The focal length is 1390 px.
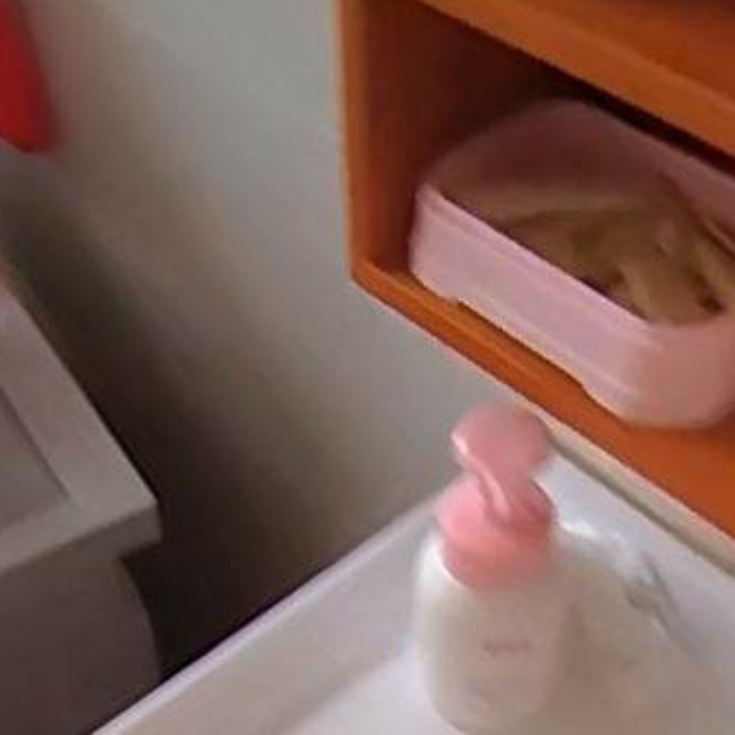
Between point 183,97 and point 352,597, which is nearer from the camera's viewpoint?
point 352,597

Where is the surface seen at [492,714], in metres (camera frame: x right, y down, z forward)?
(0.055, 0.150, 0.594)

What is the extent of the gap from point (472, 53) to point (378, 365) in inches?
24.08

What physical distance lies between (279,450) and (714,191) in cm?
61.7

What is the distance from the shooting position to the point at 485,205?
52.2cm

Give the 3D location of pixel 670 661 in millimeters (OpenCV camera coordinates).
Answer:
(138, 134, 631)

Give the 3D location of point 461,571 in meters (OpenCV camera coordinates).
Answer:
(0.039, 0.084, 0.567)

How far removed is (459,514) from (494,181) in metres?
0.13

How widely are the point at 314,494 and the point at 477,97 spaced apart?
2.095ft

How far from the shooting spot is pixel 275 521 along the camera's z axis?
1.09 m

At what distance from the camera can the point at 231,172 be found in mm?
1227

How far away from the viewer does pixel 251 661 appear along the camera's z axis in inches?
24.95

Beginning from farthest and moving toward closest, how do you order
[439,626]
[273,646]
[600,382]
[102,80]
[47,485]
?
1. [102,80]
2. [47,485]
3. [273,646]
4. [439,626]
5. [600,382]

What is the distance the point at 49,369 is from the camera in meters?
0.93

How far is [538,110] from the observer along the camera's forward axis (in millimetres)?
507

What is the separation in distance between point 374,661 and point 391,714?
0.03 meters

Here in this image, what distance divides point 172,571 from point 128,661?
10.68 inches

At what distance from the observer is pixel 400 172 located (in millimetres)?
502

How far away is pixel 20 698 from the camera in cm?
78.7

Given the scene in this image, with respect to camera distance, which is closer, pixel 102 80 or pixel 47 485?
pixel 47 485

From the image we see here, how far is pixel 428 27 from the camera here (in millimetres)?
468

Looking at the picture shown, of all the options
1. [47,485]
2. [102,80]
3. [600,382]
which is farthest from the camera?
[102,80]
